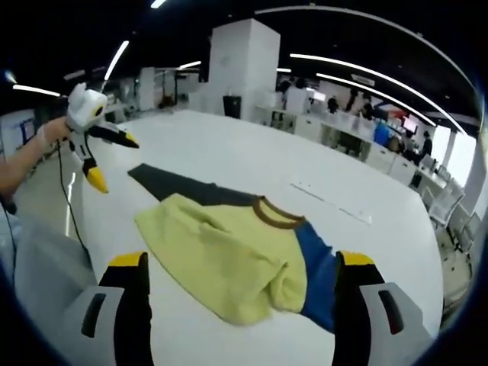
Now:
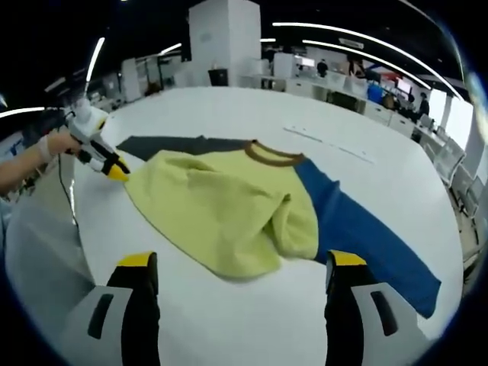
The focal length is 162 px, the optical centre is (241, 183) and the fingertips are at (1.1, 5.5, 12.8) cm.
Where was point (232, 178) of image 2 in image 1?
[241, 242]
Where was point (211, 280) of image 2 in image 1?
[216, 322]
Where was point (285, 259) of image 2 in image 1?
[277, 312]
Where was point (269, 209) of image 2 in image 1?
[269, 274]
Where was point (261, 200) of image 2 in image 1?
[263, 265]
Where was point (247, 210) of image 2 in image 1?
[251, 272]
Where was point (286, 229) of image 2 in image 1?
[281, 289]
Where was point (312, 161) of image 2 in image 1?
[311, 225]
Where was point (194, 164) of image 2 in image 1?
[206, 219]
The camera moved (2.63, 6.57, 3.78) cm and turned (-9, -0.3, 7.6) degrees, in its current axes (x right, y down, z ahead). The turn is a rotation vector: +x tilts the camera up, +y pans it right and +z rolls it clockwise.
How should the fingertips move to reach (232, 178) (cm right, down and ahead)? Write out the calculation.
In image 1: (241, 242)
Lens distortion: too large to triangulate
Estimated depth ≈ 24.2 cm
Right of the camera = (x - centre x) · depth / focal length = (232 - 241) · 24.2 / 162 = -1.3 cm
Down from the camera = (y - centre y) · depth / focal length = (178 - 183) · 24.2 / 162 = -0.7 cm
From the fingertips = (right, down, depth) - fingertips = (-1.3, -0.7, 24.2) - (1.1, 5.5, 12.8) = (-2.4, -6.2, 11.4) cm
Would the fingertips close on that exact spot? no
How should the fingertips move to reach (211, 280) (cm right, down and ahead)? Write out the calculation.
In image 1: (216, 322)
Lens distortion: too large to triangulate
Estimated depth ≈ 15.8 cm
Right of the camera ≈ -3.4 cm
Down from the camera ≈ 11.1 cm
From the fingertips = (right, down, depth) - fingertips = (-3.4, 11.1, 15.8) - (1.1, 5.5, 12.8) = (-4.5, 5.6, 3.0) cm
Would the fingertips close on that exact spot? no
